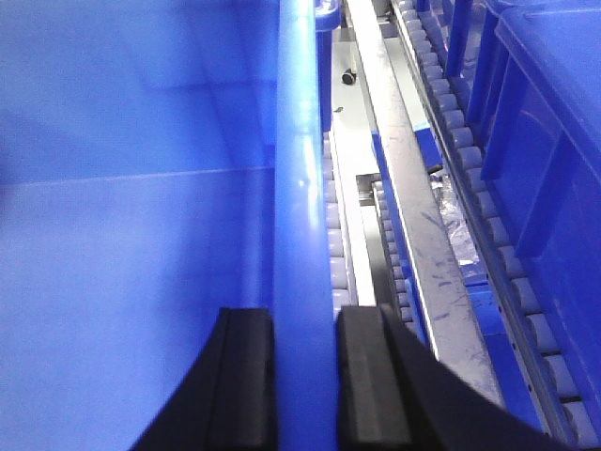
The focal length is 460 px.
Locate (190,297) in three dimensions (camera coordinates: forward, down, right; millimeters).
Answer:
(295, 55, -69)

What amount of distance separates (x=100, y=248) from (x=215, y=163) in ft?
0.320

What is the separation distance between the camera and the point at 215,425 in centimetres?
7.3

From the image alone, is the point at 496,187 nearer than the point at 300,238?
No

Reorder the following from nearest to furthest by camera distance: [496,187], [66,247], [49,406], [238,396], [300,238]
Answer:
[238,396], [300,238], [49,406], [66,247], [496,187]

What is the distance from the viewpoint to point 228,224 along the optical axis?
330mm

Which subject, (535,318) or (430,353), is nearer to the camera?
(430,353)

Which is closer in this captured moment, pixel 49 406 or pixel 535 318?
pixel 49 406

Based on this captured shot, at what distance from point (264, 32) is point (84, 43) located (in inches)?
3.95

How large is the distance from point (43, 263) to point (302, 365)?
0.925 feet

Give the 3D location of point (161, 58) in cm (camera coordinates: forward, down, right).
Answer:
(26.4, -8.6, -7.8)

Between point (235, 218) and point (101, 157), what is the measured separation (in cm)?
10.5

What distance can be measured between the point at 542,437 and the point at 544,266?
34.6 centimetres

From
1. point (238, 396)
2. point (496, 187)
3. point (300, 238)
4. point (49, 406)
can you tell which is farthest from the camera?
point (496, 187)

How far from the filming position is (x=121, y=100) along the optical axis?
0.284 meters

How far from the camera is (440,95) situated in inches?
23.55

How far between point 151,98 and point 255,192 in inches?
4.10

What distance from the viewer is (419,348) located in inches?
3.60

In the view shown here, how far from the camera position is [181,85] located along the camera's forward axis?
0.274 metres

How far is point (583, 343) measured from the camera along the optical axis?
1.055 ft

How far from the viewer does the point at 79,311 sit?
0.290 metres

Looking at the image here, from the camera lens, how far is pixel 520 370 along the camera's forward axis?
379mm

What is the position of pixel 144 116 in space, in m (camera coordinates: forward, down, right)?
(0.291, -0.058, -0.097)
